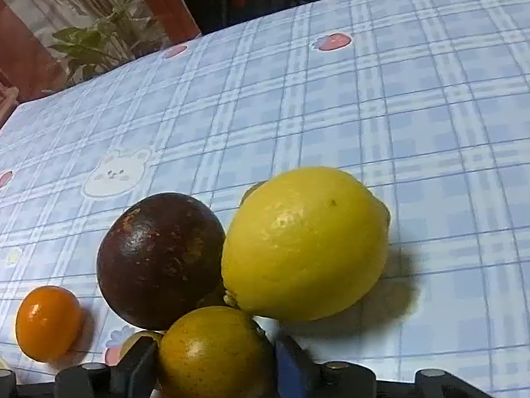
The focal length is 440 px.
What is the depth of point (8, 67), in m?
0.81
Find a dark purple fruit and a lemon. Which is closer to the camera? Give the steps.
Dark purple fruit: pixel (160, 257), depth ≈ 17.0 cm
Lemon: pixel (302, 242), depth ≈ 14.0 cm
Comparison: 14.0 < 17.0
Answer: lemon
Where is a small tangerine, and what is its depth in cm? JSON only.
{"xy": [48, 322], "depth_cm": 21.7}
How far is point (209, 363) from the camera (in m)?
0.13
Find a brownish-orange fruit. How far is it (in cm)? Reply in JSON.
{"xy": [212, 358], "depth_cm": 12.7}
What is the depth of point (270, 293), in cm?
14.6
